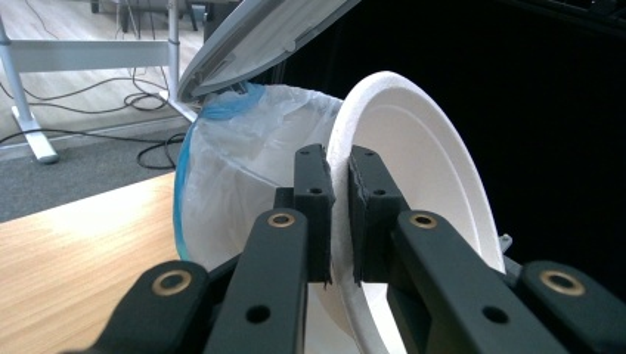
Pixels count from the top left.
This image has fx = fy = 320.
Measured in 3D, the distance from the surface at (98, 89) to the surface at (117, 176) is 94.3 cm.
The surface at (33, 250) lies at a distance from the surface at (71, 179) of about 119.5 cm.
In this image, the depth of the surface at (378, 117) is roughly 18.8 cm.
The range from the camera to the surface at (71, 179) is 135.4 cm.
